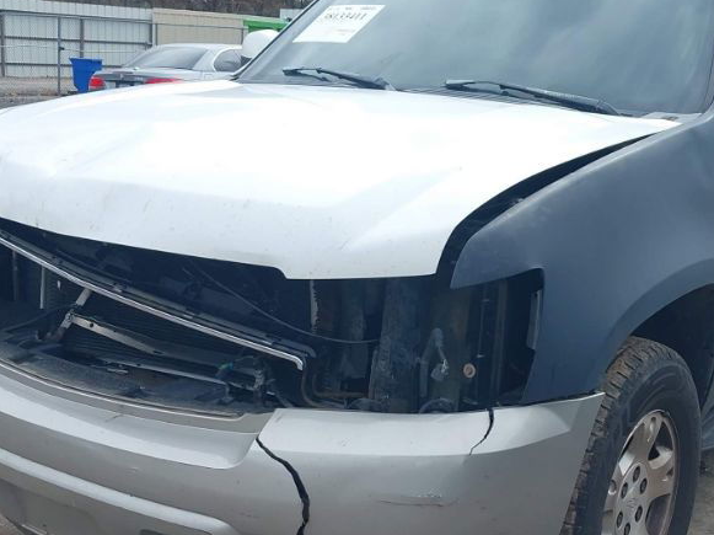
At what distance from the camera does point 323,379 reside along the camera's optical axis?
239cm

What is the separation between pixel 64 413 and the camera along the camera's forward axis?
2506 mm

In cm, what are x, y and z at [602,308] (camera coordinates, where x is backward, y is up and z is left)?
(-241, -9, -54)

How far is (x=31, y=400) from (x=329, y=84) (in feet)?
5.26

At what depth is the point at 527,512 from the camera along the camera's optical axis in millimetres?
2282

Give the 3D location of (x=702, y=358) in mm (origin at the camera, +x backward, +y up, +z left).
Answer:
(-3153, -265, -1009)

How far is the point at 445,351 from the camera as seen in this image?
2272 millimetres

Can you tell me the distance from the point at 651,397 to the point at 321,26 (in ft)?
6.87

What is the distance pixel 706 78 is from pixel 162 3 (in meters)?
57.9

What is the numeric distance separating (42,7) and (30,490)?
31846mm

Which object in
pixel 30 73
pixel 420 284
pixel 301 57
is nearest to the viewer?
pixel 420 284

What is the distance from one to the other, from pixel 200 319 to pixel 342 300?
1.08ft

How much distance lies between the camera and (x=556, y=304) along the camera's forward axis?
232cm

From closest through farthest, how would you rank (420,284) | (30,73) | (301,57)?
(420,284), (301,57), (30,73)

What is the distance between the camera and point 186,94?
11.9 feet

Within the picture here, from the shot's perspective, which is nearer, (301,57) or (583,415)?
(583,415)

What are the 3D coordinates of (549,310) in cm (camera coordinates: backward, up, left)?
(-231, -9, -41)

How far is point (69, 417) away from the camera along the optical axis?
249 centimetres

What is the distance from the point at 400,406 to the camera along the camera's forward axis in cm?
228

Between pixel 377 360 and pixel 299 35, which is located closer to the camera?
pixel 377 360

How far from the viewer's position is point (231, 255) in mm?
2289

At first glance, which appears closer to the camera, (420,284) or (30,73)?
(420,284)

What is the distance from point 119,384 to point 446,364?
0.79 metres
